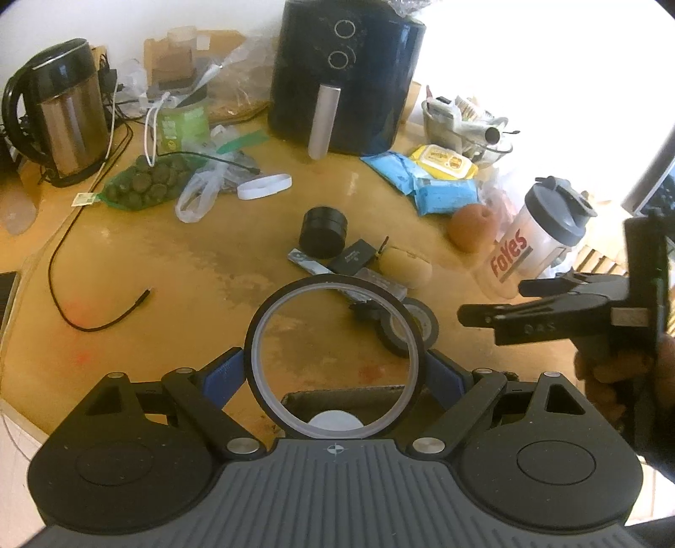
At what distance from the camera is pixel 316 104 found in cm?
43.2

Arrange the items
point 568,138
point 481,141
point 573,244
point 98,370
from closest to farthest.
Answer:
point 98,370
point 573,244
point 481,141
point 568,138

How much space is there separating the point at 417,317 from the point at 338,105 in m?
0.370

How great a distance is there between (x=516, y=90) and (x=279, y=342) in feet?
2.681

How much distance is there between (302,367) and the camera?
324 millimetres

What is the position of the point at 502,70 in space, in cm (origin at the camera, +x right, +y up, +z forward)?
(42.6, 53.8, 58.0)

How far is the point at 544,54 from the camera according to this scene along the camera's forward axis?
0.505 meters

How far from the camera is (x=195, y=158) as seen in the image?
0.434 m

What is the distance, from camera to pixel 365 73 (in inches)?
16.79

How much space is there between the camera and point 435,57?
0.628 meters

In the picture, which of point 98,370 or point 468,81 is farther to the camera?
point 468,81

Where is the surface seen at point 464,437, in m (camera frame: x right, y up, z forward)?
(0.029, -0.035, 0.061)

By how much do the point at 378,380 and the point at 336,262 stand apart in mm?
153

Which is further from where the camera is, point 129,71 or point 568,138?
point 568,138

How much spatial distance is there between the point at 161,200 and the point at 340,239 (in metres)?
0.278

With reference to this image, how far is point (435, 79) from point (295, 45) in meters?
0.450

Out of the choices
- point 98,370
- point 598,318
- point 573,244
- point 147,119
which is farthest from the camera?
point 147,119

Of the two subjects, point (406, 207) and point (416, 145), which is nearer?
point (406, 207)

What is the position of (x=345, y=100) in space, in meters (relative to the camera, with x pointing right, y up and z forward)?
(0.017, 0.307, 0.469)

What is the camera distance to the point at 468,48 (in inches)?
22.52

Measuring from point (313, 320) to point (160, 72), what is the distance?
0.445 meters

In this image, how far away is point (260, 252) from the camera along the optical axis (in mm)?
401

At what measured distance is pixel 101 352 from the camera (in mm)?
280
